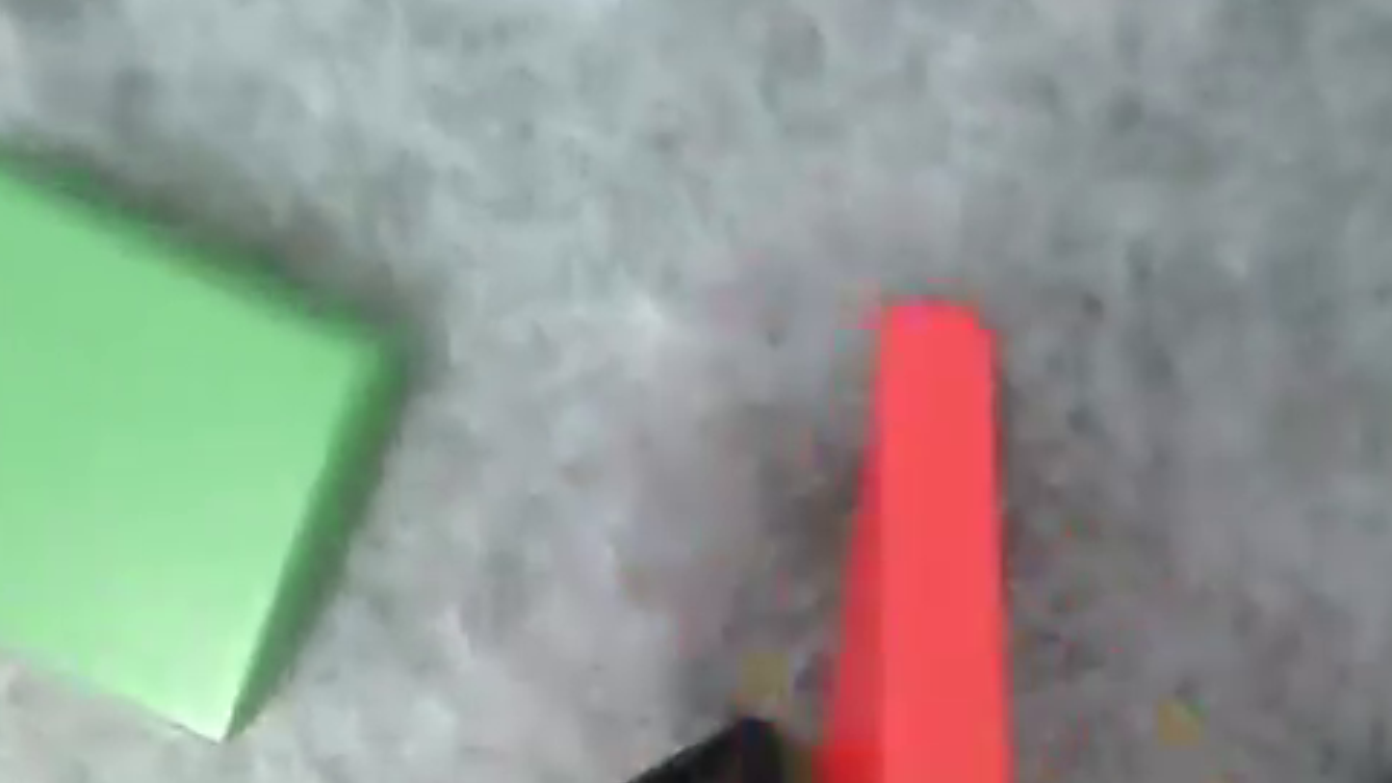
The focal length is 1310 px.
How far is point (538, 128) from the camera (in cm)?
10.4
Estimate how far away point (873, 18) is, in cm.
10.2
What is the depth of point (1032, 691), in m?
0.118
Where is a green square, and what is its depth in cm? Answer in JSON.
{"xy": [151, 431], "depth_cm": 10.1}
